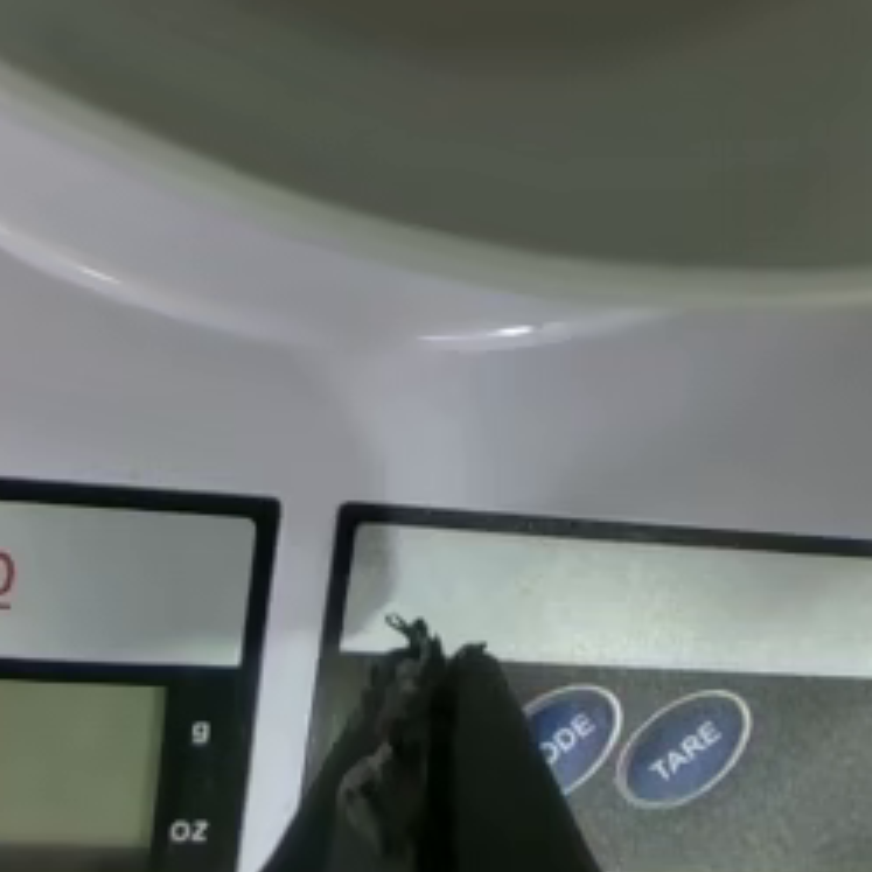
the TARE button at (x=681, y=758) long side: 1.5 cm
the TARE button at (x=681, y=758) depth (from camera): 11.9 cm
